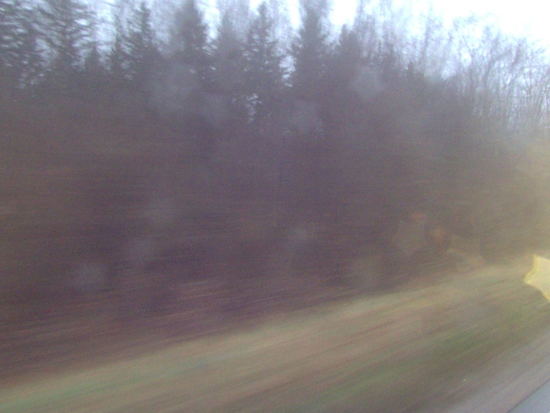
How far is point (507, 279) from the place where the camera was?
8.71 metres

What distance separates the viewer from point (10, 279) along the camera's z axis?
7580mm

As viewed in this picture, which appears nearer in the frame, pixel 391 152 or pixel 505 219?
pixel 391 152

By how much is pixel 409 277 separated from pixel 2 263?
32.6 ft

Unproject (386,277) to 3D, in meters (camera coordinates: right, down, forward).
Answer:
(3.00, 1.84, 12.67)

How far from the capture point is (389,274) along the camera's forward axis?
507 inches

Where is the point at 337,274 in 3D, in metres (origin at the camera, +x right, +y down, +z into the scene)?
(1.54, 1.63, 11.63)

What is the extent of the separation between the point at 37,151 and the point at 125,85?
1622 mm

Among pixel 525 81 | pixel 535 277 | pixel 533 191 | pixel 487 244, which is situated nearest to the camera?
pixel 535 277

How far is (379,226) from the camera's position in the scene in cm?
1217

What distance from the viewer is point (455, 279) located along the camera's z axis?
11006 millimetres

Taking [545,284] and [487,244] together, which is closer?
[545,284]

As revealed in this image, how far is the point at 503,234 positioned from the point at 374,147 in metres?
8.15

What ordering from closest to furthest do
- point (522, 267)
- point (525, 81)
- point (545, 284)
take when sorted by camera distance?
point (545, 284)
point (522, 267)
point (525, 81)

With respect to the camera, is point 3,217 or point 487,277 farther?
point 487,277

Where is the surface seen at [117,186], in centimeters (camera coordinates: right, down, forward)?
(-279, -33, 786)

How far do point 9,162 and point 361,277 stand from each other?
973 centimetres

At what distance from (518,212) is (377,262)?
31.1 feet

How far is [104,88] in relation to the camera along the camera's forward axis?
25.2 feet

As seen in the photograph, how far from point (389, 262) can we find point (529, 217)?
9.17 meters

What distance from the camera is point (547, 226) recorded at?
21.2m

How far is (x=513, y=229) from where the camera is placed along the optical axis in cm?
1782

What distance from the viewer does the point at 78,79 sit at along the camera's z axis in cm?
611
